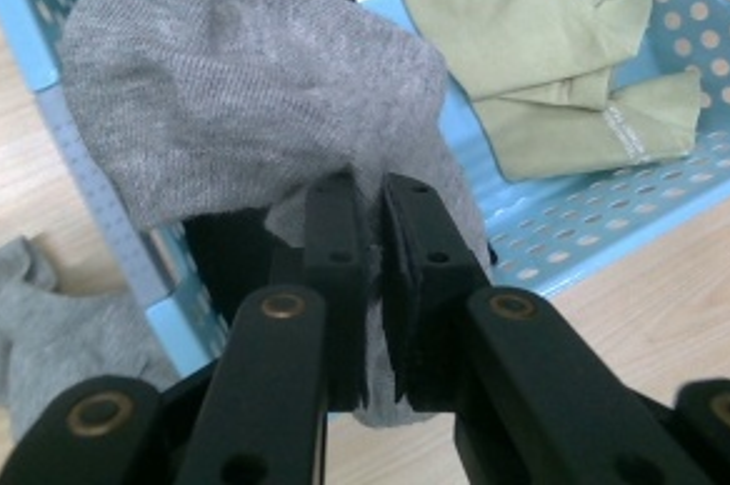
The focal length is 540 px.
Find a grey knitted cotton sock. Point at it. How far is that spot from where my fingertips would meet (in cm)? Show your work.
Where the fingertips would meet: at (361, 221), depth ≈ 11.4 cm
Grey knitted cotton sock: at (251, 88), depth ≈ 10.3 cm
Ahead = object depth - fingertip depth = 10.3 - 11.4 = -1.1 cm
Right of the fingertips ≈ -2.2 cm
Down from the fingertips ≈ -2.6 cm
Total distance = sqrt(ahead^2 + right^2 + down^2) = sqrt((-1.1)^2 + (-2.2)^2 + (-2.6)^2) = 3.6 cm
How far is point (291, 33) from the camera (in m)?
0.112
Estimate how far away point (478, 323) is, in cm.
6.8
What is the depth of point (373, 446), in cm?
28.4
